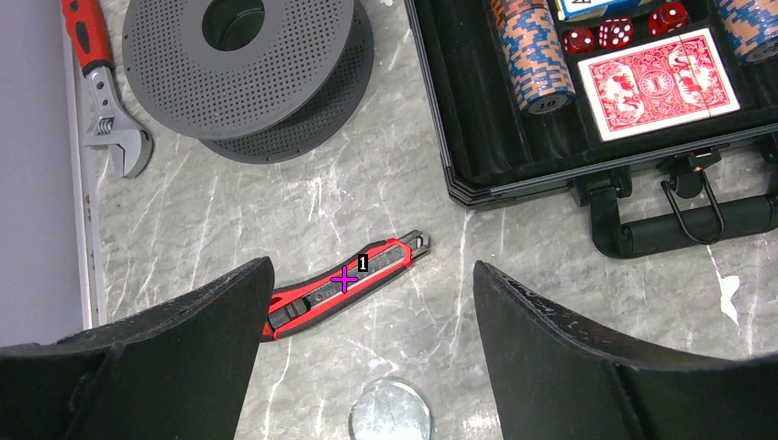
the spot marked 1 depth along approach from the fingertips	8.2 cm
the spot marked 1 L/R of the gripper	left
